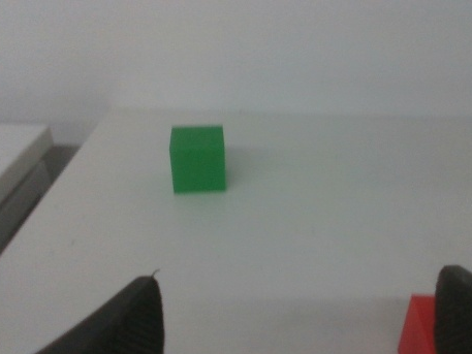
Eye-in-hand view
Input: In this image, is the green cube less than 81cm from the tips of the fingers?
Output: yes
